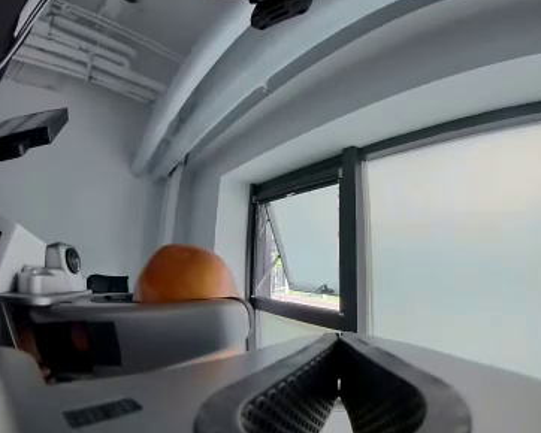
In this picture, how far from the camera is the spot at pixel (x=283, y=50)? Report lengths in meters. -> 0.741 meters.
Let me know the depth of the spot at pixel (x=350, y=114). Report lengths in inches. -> 31.0 inches.
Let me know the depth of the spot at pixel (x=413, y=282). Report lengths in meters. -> 0.810 meters.
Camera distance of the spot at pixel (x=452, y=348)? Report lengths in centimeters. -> 63.0 centimeters.
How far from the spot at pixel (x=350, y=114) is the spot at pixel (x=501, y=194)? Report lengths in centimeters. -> 67.4 centimeters.
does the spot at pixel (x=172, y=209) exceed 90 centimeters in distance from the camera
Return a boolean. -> True
